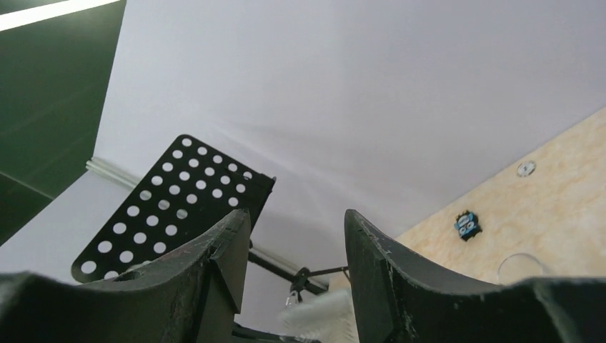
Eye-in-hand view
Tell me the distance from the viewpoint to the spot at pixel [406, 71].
25.6 inches

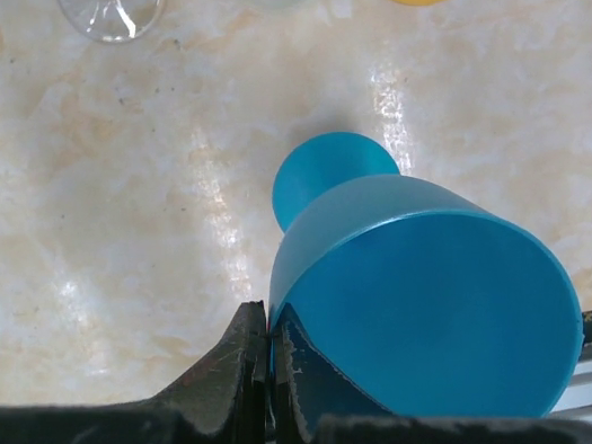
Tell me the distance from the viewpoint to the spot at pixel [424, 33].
12.2 inches

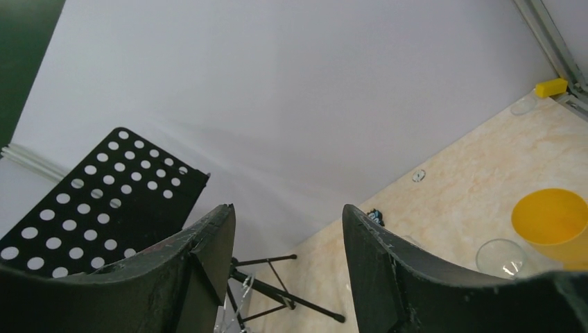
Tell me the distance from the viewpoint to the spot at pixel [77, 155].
36.8 inches

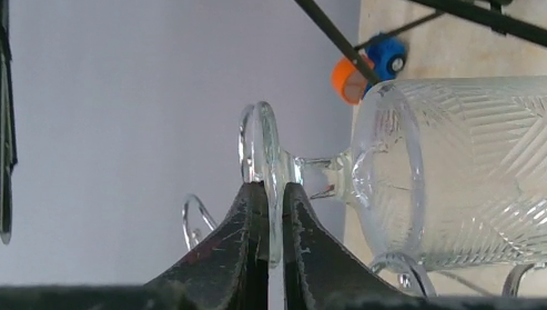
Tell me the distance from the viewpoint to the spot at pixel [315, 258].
3.5 inches

